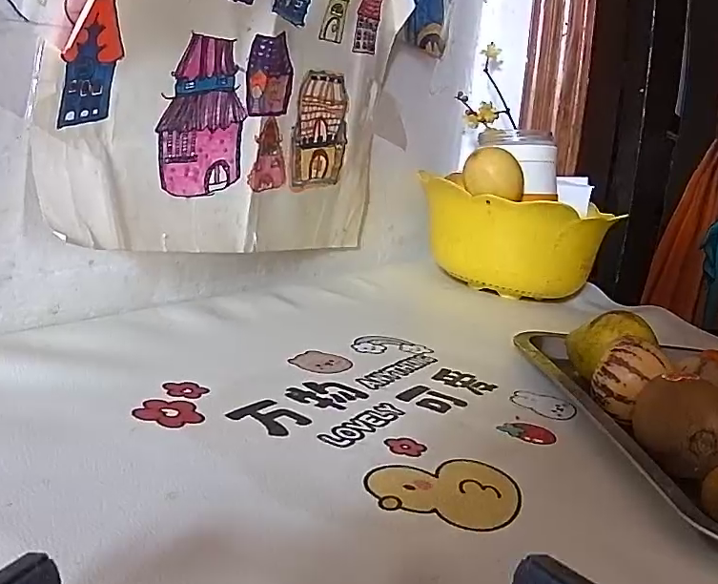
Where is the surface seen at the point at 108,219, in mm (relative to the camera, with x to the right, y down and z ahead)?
(-142, -44, 387)

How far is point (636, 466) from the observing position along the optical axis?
296 mm

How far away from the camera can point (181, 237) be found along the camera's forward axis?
454 mm

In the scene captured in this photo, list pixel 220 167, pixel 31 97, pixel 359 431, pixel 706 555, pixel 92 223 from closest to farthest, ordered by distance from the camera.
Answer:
pixel 706 555 < pixel 359 431 < pixel 31 97 < pixel 92 223 < pixel 220 167

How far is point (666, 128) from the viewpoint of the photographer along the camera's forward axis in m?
1.01

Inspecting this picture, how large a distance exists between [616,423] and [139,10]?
35.5cm

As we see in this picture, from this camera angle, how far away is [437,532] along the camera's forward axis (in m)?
0.24

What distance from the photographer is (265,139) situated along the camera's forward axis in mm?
517

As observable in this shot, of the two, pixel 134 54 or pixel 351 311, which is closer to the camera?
pixel 134 54

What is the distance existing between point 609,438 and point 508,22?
1.947 ft

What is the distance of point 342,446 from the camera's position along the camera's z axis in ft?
0.98

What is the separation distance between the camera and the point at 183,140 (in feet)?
1.48

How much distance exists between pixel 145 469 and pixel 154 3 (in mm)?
291

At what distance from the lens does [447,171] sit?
816mm

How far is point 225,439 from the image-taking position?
285 millimetres

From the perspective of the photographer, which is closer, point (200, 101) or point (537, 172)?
point (200, 101)

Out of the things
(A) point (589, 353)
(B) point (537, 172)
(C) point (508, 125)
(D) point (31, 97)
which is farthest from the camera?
(C) point (508, 125)

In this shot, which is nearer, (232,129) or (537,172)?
(232,129)

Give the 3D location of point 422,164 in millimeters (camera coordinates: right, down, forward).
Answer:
(71, -139, 764)

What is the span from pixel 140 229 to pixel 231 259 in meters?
0.11

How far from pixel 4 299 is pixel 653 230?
3.160 feet

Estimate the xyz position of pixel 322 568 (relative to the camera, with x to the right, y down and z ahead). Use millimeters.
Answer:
(-10, 85, 206)

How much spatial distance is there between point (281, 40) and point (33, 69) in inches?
8.33
